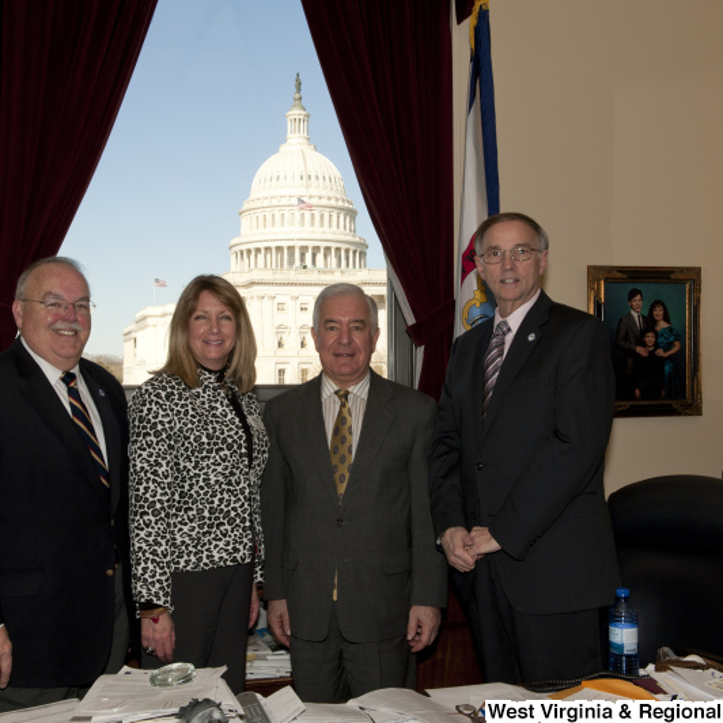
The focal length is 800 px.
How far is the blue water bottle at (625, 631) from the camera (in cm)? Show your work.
Opposite edges: (623, 587), (623, 675)
Actual size ≈ 20.6 cm
Size in pixels = 675 - 587 = 88 px
Depth = focal length * actual size / size in pixels = 800 * 20.6 / 88 = 187.3 cm
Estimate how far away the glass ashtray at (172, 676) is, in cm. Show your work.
Opposite edges: (149, 680), (195, 669)
Actual size ≈ 9.5 cm
Size in pixels = sqrt((195 - 149)^2 + (680 - 669)^2) = 47 px
Depth = focal length * actual size / size in pixels = 800 * 9.5 / 47 = 161.7 cm
